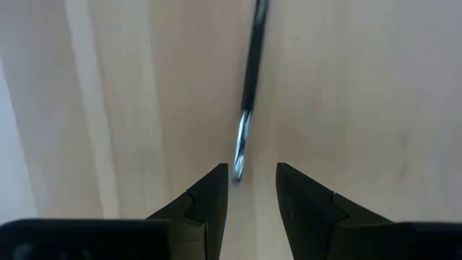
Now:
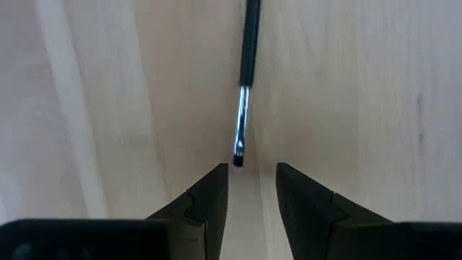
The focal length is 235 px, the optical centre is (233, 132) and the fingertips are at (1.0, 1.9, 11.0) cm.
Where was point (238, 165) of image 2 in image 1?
[238, 180]
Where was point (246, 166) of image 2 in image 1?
[244, 180]
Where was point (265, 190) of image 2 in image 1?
[260, 201]
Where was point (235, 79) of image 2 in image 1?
[237, 108]
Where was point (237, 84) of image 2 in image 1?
[239, 112]
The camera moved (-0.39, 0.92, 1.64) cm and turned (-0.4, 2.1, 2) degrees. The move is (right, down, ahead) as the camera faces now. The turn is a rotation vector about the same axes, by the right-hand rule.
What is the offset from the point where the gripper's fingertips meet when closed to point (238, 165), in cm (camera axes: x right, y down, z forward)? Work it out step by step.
Match in image 1: (238, 180)
Lens distortion: small
With the camera's turn undone = (238, 180) rotated by (0.4, -2.1, -2) degrees = (231, 178)
Shift in y = 178 - 165 = 13 px
Pixels from centre = 178 - 132 = 46 px
Depth = (focal length * move down - pixels from centre * move ahead) / shift = (235 * 0.92 - 46 * 1.64) / 13 = (216.2 - 75.44) / 13 = 140.76 / 13 = 10.8 cm
Right of the camera = (x - centre x) * depth / focal length = (238 - 233) * 10.8 / 235 = 0.2 cm
Down from the camera = (y - centre y) * depth / focal length = (165 - 132) * 10.8 / 235 = 1.5 cm
Offset = (right, down, depth) - fingertips = (0.2, 1.5, 10.8) - (1.0, 1.9, 11.0) = (-0.8, -0.4, -0.2) cm
Between the fingers? yes
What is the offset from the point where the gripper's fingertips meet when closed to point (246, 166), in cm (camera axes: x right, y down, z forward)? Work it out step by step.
Match in image 1: (244, 180)
Lens distortion: small
With the camera's turn undone = (244, 180) rotated by (0.4, -2.1, -2) degrees = (237, 178)
Shift in y = 178 - 166 = 12 px
Pixels from centre = 178 - 132 = 46 px
Depth = (focal length * move down - pixels from centre * move ahead) / shift = (235 * 0.92 - 46 * 1.64) / 12 = (216.2 - 75.44) / 12 = 140.76 / 12 = 11.7 cm
Right of the camera = (x - centre x) * depth / focal length = (246 - 233) * 11.7 / 235 = 0.6 cm
Down from the camera = (y - centre y) * depth / focal length = (166 - 132) * 11.7 / 235 = 1.7 cm
Offset = (right, down, depth) - fingertips = (0.6, 1.7, 11.7) - (1.0, 1.9, 11.0) = (-0.4, -0.2, 0.7) cm
Between the fingers? maybe
